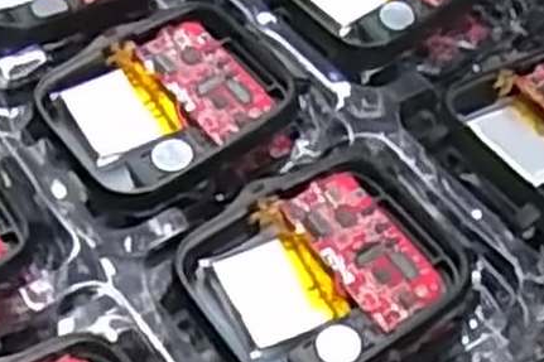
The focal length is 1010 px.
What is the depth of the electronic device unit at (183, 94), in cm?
19.6
